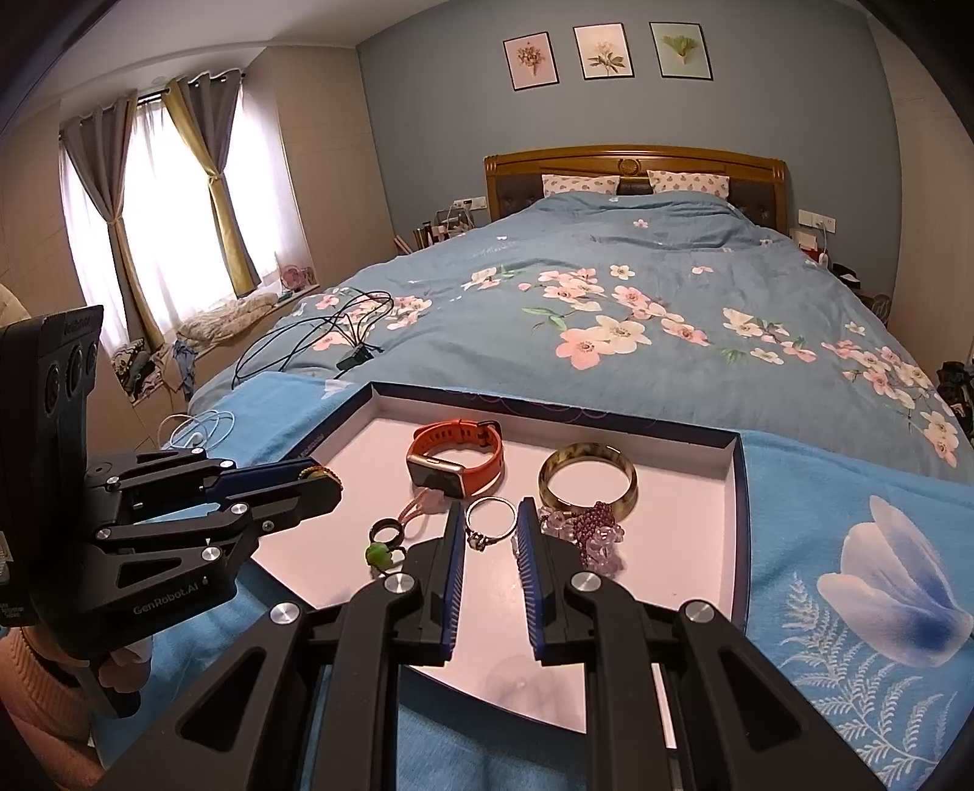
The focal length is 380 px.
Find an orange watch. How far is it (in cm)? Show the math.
Pixel: (458, 482)
Edge pixels: (406, 459), (503, 459)
Size in the image = 503 - 406 = 97 px
Actual size: about 6.2 cm
Distance = focal length * actual size / size in the image = 380 * 6.2 / 97 = 24.3 cm
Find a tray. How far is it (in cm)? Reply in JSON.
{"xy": [685, 547], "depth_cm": 17.7}
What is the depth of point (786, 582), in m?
0.139
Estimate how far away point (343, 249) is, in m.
2.293
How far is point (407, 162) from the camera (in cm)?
221.8
